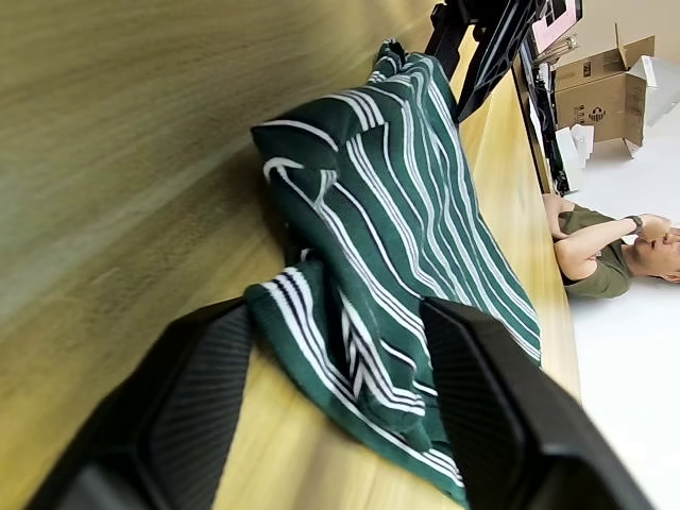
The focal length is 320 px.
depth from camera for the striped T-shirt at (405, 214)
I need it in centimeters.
16.3cm.
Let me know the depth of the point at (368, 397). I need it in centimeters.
11.9cm.
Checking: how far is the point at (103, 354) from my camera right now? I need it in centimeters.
7.0cm.
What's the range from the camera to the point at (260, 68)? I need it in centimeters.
12.3cm.
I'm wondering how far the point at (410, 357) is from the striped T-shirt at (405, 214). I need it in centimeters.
7.0cm.
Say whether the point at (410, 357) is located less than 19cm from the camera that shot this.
Yep.
